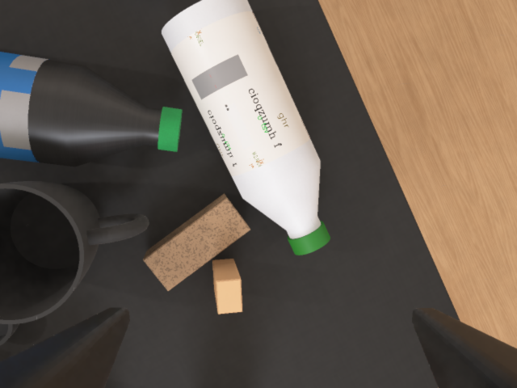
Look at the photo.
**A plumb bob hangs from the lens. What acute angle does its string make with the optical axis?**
10 degrees.

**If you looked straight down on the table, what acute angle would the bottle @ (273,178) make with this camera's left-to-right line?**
64 degrees.

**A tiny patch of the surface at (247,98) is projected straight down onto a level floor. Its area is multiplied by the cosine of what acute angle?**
3 degrees.

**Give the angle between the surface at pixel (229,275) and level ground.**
90 degrees.

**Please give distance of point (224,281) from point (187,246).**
4.2 cm.

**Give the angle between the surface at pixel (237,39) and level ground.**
17 degrees.

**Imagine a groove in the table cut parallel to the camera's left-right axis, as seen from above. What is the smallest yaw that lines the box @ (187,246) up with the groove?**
36 degrees.

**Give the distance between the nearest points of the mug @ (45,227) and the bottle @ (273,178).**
6.7 cm.

